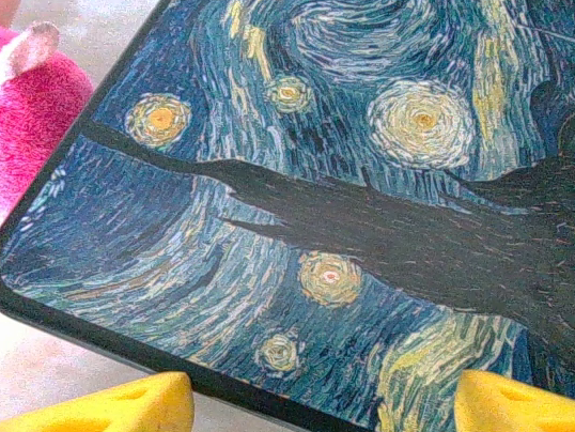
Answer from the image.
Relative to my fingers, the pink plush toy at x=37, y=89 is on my left.
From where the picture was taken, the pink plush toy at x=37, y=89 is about 145mm away.
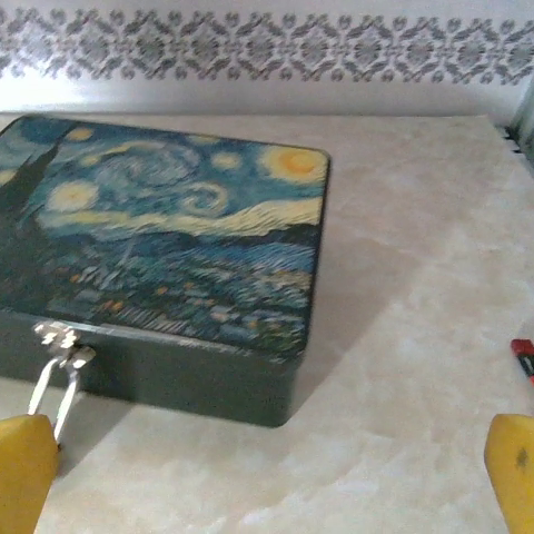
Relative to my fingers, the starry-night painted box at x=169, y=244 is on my left.
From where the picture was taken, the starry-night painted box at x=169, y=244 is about 246mm away.
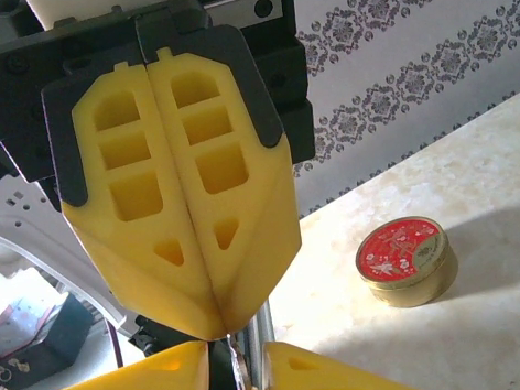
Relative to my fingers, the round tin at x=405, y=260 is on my right.
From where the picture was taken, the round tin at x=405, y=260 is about 445mm away.
